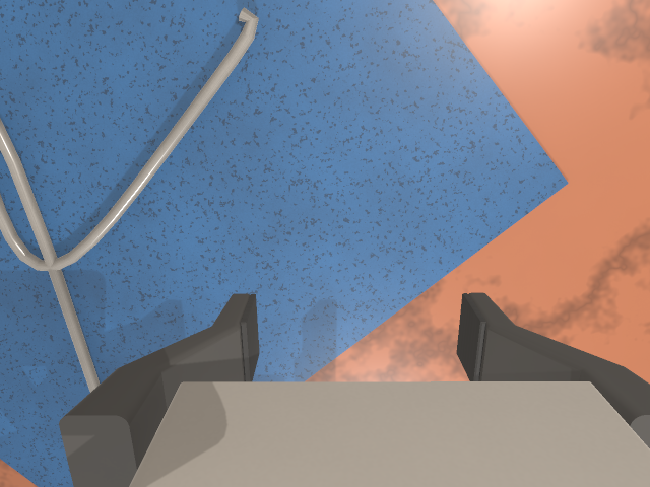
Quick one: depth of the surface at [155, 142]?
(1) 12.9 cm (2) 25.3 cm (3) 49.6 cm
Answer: 2
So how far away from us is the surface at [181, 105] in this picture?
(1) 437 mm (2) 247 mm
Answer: 2
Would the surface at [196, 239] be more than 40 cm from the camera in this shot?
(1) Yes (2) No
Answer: 2
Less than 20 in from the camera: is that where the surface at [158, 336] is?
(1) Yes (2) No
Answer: 1
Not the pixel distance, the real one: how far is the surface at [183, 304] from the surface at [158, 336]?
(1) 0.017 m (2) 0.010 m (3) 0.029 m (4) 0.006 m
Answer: 3
